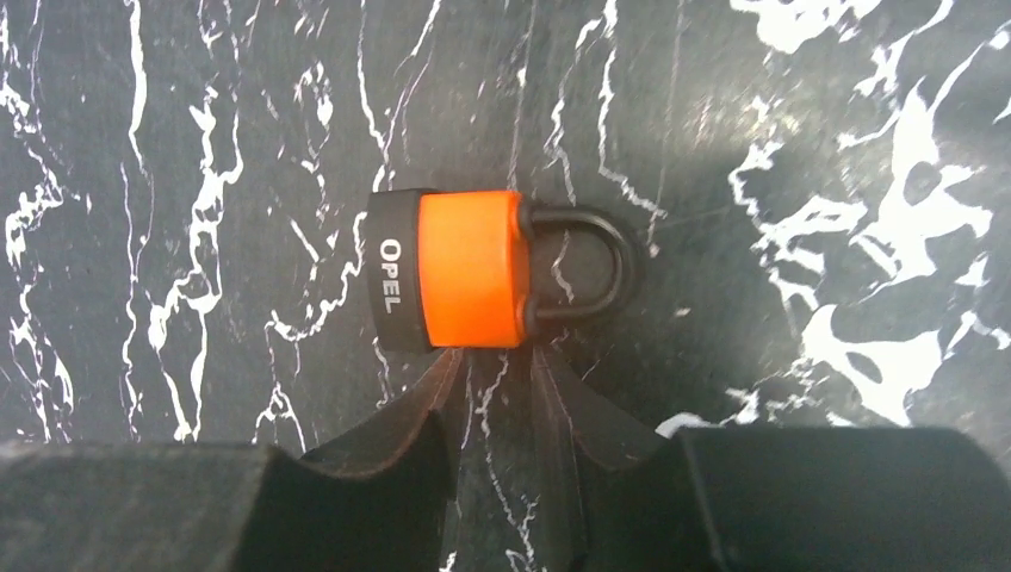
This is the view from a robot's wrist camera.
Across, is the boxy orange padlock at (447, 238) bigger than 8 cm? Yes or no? No
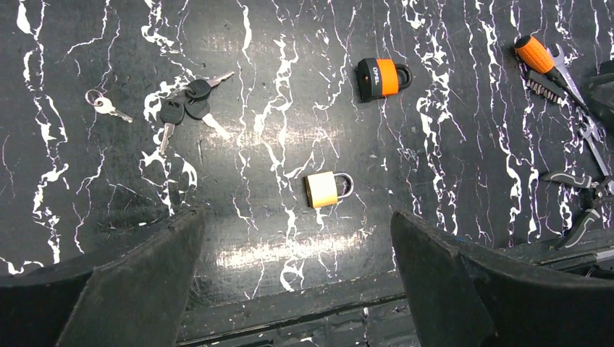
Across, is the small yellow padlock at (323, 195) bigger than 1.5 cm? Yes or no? Yes
